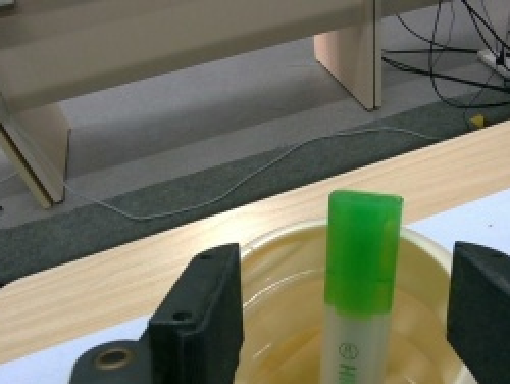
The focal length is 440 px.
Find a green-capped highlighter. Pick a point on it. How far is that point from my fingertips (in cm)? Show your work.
Where the fingertips would meet: pixel (347, 274), depth ≈ 11.4 cm
Green-capped highlighter: pixel (366, 213), depth ≈ 14.2 cm
Ahead = object depth - fingertip depth = 14.2 - 11.4 = 2.8 cm
Right of the fingertips ≈ 0.8 cm
Down from the fingertips ≈ -1.8 cm
Straight-line distance = sqrt(ahead^2 + right^2 + down^2) = sqrt(2.8^2 + 0.8^2 + (-1.8)^2) = 3.4 cm
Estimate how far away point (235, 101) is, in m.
1.902
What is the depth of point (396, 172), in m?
0.373
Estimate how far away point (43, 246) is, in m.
1.391
